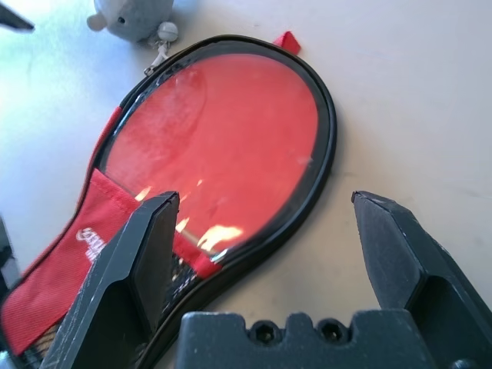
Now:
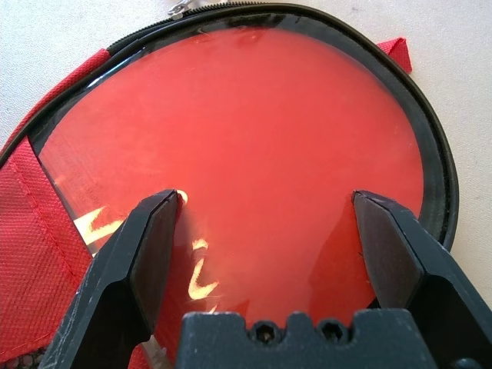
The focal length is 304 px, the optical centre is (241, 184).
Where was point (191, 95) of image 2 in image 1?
[176, 121]
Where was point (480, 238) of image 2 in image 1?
[349, 132]
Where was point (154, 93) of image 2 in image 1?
[157, 128]
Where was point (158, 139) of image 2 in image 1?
[167, 149]
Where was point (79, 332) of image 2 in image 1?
on the gripper
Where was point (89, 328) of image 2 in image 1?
on the gripper
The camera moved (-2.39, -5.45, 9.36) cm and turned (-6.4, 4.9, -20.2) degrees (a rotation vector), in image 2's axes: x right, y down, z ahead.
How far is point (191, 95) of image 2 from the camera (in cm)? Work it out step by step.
Match in image 1: (176, 121)
Lens distortion: small
Corrected for the turn = (176, 121) rotated by (6.4, -4.9, 20.2) degrees = (180, 59)
Disparity in y = 59 - 95 = -36 px
Pixels from centre = 59 - 184 = -125 px
Depth = (focal length * move down - pixels from centre * move ahead) / disparity = (304 * (-5.45) - (-125) * 9.36) / (-36) = (-1656.8 - (-1170)) / (-36) = -486.8 / (-36) = 13.5 cm
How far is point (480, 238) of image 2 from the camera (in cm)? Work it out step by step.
Match in image 1: (349, 132)
Lens distortion: small
Corrected for the turn = (349, 132) rotated by (6.4, -4.9, 20.2) degrees = (340, 135)
Disparity in x = 340 - 480 = -140 px
Pixels from centre = 340 - 241 = 99 px
Depth = (focal length * move right - pixels from centre * move ahead) / disparity = (304 * (-2.39) - 99 * 9.36) / (-140) = (-726.56 - 926.64) / (-140) = -1653.2 / (-140) = 11.8 cm
